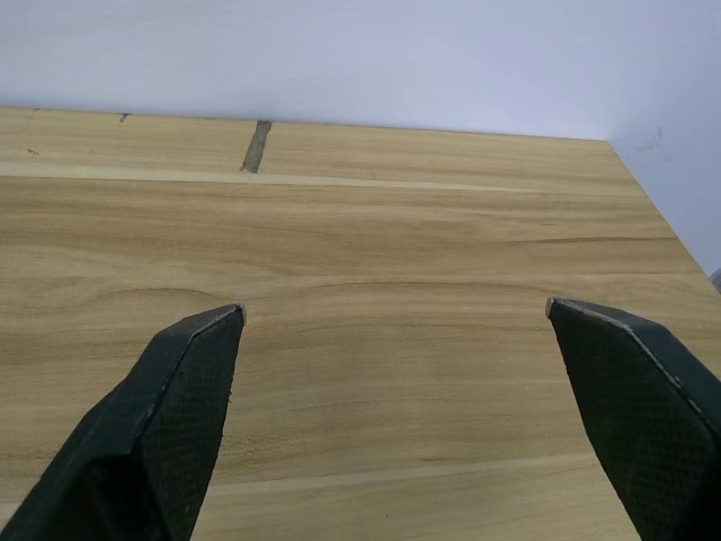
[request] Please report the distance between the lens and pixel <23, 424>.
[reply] Close to 0.143 metres.
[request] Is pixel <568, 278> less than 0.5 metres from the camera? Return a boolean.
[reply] true
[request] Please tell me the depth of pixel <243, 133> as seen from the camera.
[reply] It's roughly 0.251 metres from the lens.
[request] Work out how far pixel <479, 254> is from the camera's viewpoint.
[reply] Estimated at 0.219 metres.
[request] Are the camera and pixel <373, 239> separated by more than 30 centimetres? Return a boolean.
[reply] false
